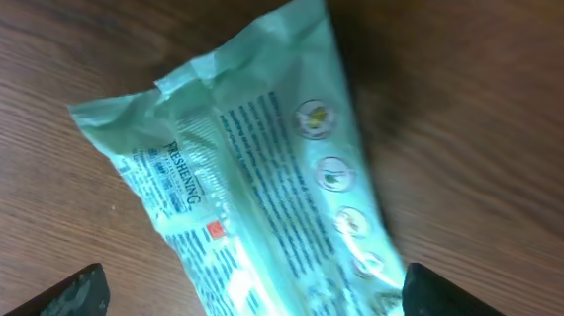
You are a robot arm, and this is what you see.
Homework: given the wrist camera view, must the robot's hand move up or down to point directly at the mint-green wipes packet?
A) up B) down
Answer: A
